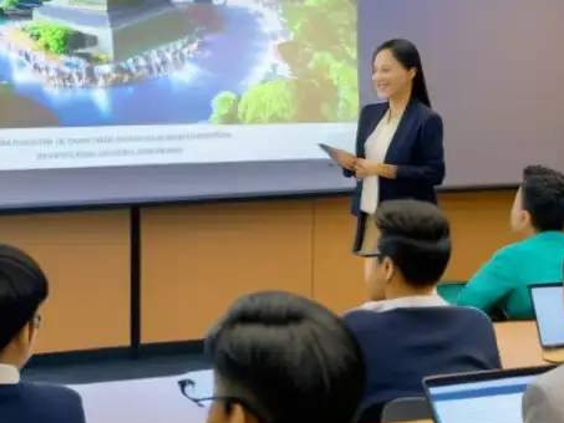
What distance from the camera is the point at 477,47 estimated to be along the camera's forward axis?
863cm

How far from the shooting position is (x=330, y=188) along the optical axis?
26.7 feet

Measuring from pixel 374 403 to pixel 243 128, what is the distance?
4.36 meters

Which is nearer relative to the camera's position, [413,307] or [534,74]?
[413,307]

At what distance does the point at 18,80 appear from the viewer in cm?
729

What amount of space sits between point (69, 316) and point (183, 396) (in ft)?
12.6

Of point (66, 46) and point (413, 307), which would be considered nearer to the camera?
point (413, 307)

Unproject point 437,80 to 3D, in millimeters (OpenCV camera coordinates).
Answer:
(900, -759, 8519)

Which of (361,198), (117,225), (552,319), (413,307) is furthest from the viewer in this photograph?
(117,225)

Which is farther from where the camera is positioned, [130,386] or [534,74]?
[534,74]

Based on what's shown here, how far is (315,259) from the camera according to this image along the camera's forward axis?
8287mm

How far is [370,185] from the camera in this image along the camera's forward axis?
20.9 ft

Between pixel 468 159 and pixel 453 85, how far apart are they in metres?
0.44

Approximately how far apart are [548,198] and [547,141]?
13.4 ft

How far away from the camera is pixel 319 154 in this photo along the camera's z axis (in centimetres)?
813

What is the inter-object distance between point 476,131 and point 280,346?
7090 mm

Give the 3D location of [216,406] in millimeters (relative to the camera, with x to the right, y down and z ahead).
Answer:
(-76, 225, 1707)

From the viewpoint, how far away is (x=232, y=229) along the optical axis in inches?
317

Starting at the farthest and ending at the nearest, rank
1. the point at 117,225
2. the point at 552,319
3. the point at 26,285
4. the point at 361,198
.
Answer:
the point at 117,225 → the point at 361,198 → the point at 552,319 → the point at 26,285

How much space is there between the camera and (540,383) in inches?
102

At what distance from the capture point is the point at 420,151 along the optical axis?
243 inches

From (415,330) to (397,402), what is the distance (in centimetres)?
23

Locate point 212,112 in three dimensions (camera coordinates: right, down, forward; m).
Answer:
(-0.37, -0.52, 7.78)
